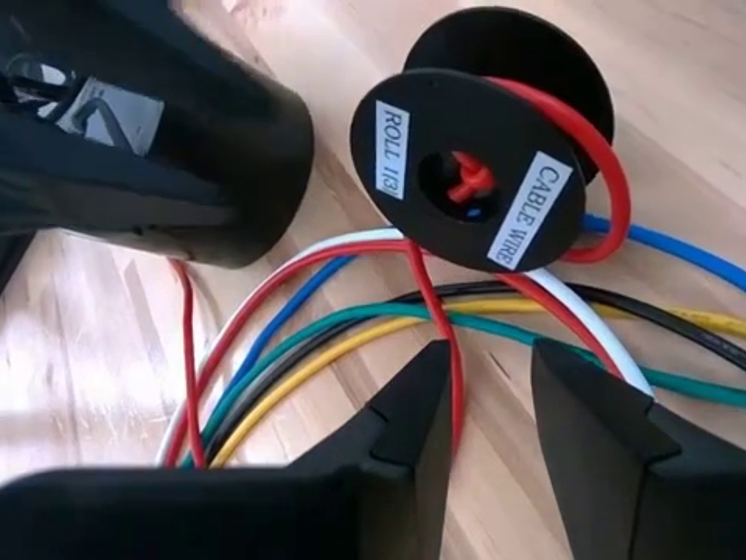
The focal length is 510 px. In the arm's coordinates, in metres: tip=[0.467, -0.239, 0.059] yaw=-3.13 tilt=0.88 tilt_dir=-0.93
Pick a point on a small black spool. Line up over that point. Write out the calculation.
Small black spool: at (439, 108)
Going straight down, the gripper lands at: (585, 384)
Offset right in the picture ≈ -0.005 m
Offset up in the picture ≈ 0.059 m
Picture right, in the arm's axes = (cos(yaw), sin(yaw)) = (cos(-3.13), sin(-3.13)) = (-1.000, -0.012)
Picture up, in the arm's axes = (-sin(yaw), cos(yaw)) = (0.012, -1.000)
Move = offset right × picture right + offset up × picture up = -0.005 × (-1.000, -0.012) + 0.059 × (0.012, -1.000) = (0.006, -0.059) m
New position = tip + move = (0.467, -0.239) + (0.006, -0.059) = (0.473, -0.298) m
Length of the move = √(0.006² + (-0.059)²) = 0.059 m
Already lined up (within 0.02 m)? 0.059 ≥ 0.02, so no
